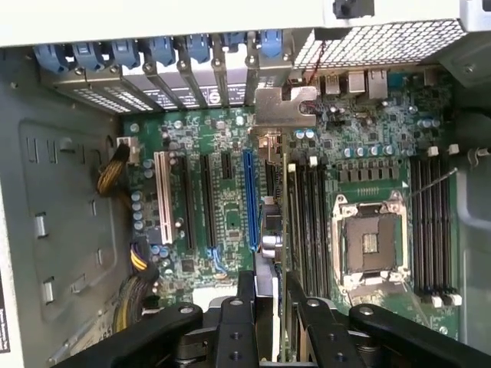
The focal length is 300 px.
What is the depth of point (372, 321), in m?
0.094
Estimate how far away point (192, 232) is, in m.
0.291
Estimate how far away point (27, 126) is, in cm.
16.4
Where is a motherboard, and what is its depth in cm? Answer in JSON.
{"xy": [372, 234], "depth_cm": 29.8}
